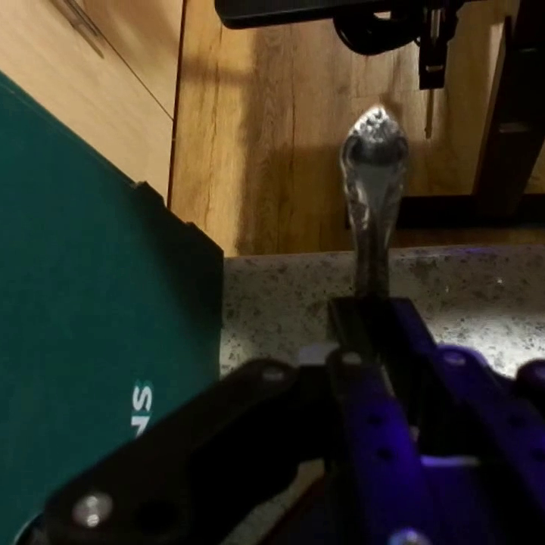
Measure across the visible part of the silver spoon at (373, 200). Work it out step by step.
Real size: about 1.7 cm
Edges: (344, 198), (400, 203)
Size in the image = sqrt((400 - 344)^2 + (203 - 198)^2) = 56 px
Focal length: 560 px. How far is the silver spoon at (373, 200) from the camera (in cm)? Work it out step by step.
Distance from the camera = focal length * real size / size in the image = 560 * 1.7 / 56 = 17.0 cm
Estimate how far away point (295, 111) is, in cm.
137.1
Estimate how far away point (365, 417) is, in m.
0.099
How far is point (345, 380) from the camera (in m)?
0.118
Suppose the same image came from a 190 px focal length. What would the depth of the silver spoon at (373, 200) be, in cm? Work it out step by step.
Distance from the camera = focal length * real size / size in the image = 190 * 1.7 / 56 = 5.8 cm
